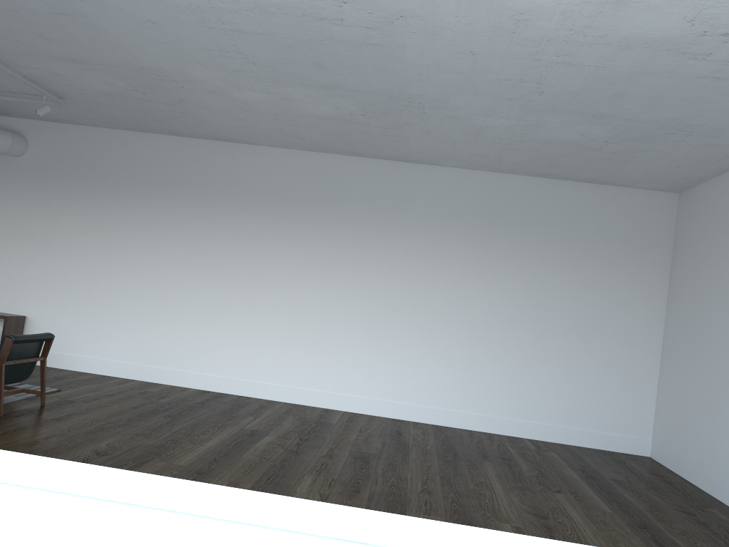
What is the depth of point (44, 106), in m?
6.753
